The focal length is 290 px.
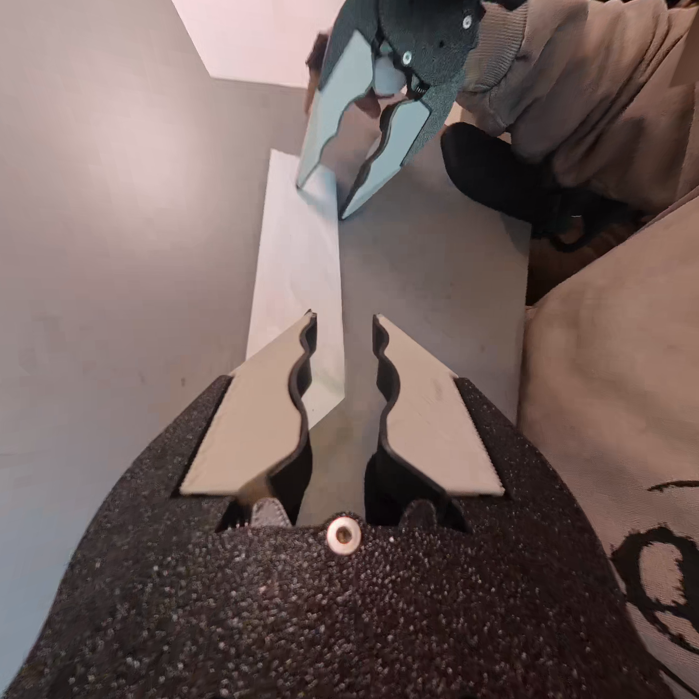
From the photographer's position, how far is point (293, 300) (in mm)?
226

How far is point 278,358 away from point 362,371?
0.131m

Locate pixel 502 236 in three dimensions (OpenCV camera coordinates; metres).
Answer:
(0.195, -0.144, 0.374)

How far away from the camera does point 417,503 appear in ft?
0.198

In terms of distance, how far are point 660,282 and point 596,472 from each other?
158 mm

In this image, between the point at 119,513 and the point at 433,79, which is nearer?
the point at 119,513

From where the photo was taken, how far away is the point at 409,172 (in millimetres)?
340

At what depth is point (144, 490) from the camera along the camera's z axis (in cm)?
6.2

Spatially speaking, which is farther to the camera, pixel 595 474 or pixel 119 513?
pixel 595 474

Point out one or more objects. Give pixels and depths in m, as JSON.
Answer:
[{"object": "pale wall", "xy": [257, 34], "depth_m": 0.312}, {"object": "beige garment", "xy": [605, 415], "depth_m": 0.232}, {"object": "long white paper strip", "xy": [299, 264], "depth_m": 0.239}, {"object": "grey table", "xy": [434, 264], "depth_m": 0.305}]

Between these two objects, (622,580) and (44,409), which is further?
(622,580)

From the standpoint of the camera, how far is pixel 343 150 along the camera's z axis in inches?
12.08

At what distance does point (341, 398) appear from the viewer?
0.705 ft

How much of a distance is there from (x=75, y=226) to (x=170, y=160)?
8.6cm

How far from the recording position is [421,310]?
27.6cm

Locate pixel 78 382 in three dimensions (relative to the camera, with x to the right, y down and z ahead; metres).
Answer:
(-0.146, 0.018, 0.158)

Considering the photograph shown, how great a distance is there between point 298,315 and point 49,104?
0.219 meters

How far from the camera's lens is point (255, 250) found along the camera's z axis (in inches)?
8.95
